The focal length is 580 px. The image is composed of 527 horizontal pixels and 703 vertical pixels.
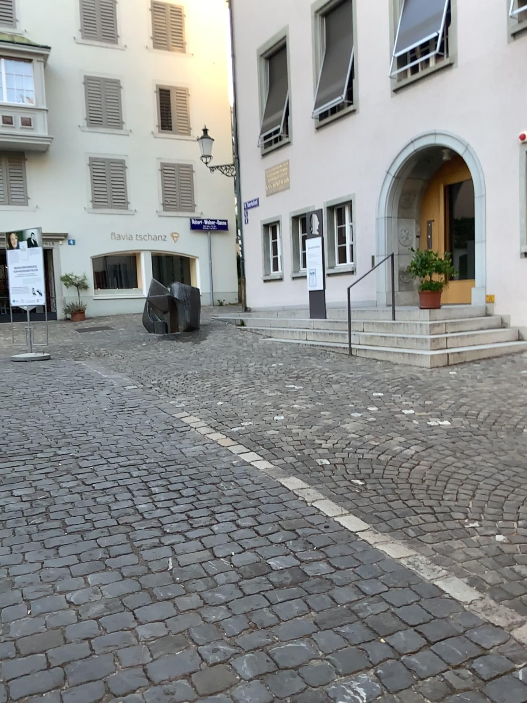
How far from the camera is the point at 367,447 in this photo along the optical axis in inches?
175

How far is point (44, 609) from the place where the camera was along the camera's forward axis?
93.3 inches

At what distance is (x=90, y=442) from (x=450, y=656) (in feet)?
11.2

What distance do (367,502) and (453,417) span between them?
5.72 feet

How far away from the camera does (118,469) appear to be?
4109mm

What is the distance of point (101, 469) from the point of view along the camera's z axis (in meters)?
4.10

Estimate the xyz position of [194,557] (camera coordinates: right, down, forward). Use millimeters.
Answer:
(-325, 1030, 2812)

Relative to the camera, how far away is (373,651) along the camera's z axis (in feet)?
6.94

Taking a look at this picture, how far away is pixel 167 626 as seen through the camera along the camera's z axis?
2.27 meters

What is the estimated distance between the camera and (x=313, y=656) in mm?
2074

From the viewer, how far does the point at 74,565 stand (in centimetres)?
272

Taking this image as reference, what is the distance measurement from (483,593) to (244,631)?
108 cm

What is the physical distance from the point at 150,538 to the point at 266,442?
1.76 meters

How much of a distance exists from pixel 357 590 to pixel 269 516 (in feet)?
2.85

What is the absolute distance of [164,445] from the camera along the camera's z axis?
4.71m

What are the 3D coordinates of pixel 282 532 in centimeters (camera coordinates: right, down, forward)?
(11, 100, 310)

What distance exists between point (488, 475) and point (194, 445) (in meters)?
2.21

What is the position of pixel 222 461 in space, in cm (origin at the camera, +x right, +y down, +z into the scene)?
(-30, 88, 434)
